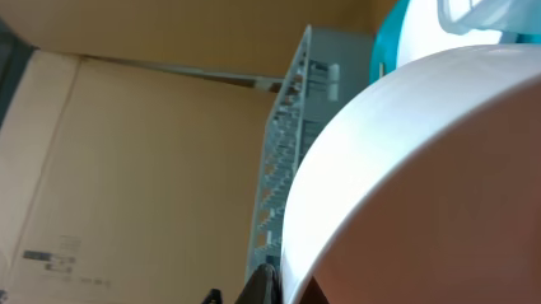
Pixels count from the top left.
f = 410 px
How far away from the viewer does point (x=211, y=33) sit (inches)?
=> 35.7 in.
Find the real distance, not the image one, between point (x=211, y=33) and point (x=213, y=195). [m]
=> 0.459 m.
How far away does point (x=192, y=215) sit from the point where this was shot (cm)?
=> 113.6 cm.
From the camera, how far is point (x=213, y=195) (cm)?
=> 116.0 cm.
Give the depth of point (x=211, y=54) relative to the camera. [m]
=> 0.995 m.
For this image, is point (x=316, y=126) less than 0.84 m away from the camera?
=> Yes.
